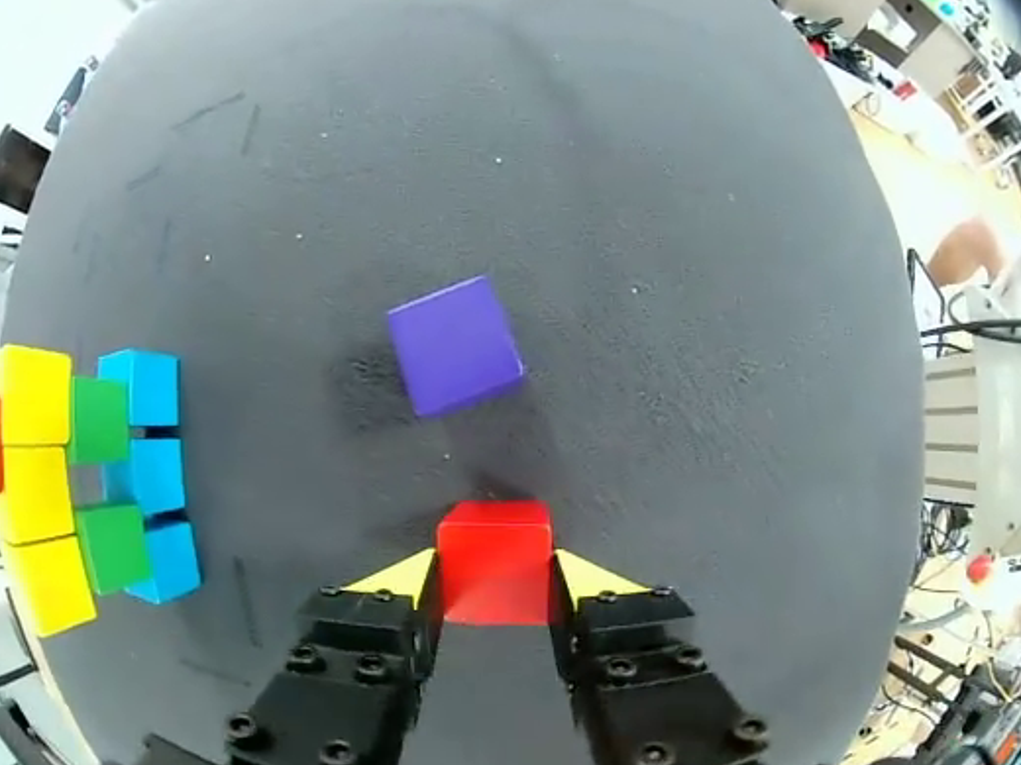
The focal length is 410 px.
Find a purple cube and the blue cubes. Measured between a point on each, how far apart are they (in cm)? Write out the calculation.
Purple cube: pixel (458, 344), depth: about 10.6 cm
Blue cubes: pixel (154, 475), depth: about 12.2 cm
Offset in the image plane: about 13.4 cm
Depth offset = 12.2 - 10.6 = 1.6 cm
Distance = sqrt(offset in the image plane^2 + depth offset^2) = sqrt(13.4^2 + 1.6^2) = 13.5 cm
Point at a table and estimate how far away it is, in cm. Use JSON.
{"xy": [672, 214], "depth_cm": 13.5}
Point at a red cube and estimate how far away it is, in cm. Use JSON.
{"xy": [495, 552], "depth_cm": 10.2}
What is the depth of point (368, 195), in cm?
14.1
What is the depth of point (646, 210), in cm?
13.6
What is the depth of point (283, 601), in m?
0.14
